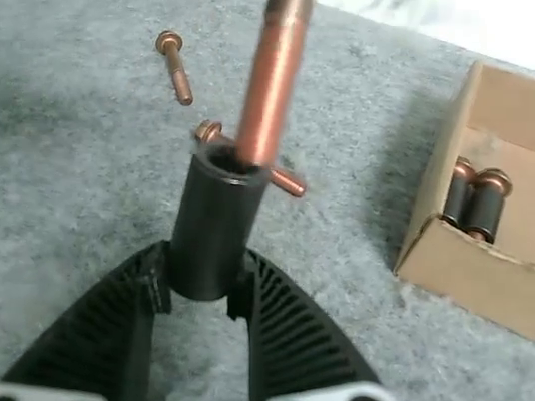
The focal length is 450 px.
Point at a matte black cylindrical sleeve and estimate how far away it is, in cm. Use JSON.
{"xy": [224, 190], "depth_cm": 9.9}
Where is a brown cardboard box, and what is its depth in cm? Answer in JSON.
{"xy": [489, 127], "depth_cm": 31.6}
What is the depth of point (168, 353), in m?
0.188
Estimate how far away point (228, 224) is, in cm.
10.4
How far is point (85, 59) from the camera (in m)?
0.335
